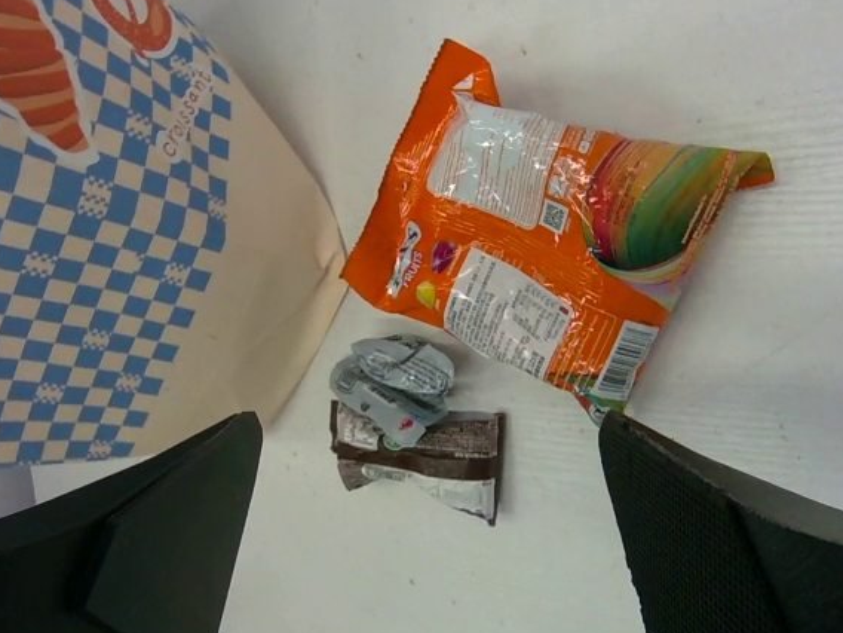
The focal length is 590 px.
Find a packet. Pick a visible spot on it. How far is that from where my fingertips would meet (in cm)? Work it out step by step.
Where the fingertips would meet: pixel (426, 412), depth ≈ 14.9 cm
Packet: pixel (536, 237), depth ≈ 24.9 cm
Ahead = object depth - fingertip depth = 24.9 - 14.9 = 10.0 cm
Right of the fingertips ≈ 4.6 cm
Down from the fingertips ≈ -6.3 cm
Distance = √(ahead² + right² + down²) = √(10.0² + 4.6² + (-6.3)²) = 12.7 cm
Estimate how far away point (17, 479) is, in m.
0.72
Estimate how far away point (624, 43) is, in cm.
25.7
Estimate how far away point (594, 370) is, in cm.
24.8
